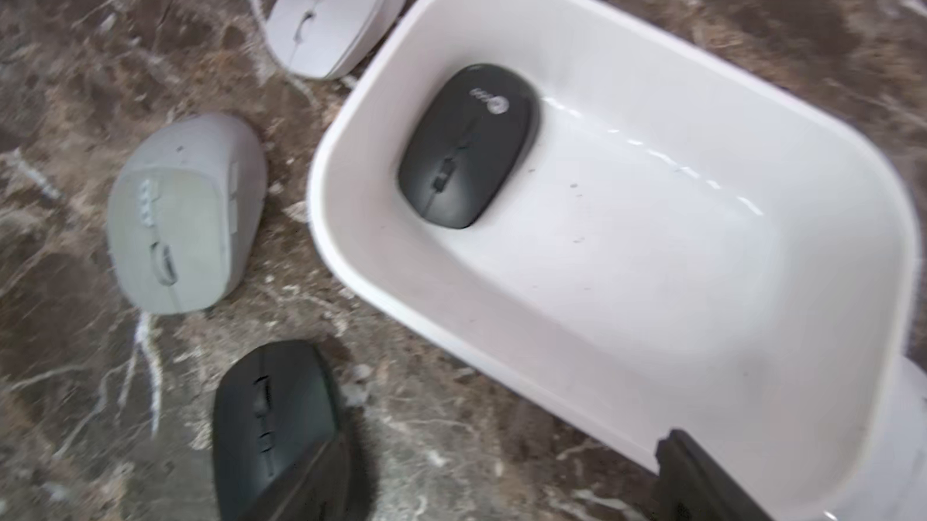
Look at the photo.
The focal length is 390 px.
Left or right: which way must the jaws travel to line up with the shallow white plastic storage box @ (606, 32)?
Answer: Right
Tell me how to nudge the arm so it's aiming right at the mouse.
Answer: Left by 0.6 in, up by 1.3 in
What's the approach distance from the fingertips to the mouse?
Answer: 5.7 in
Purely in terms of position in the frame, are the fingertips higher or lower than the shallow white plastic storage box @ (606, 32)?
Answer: Lower
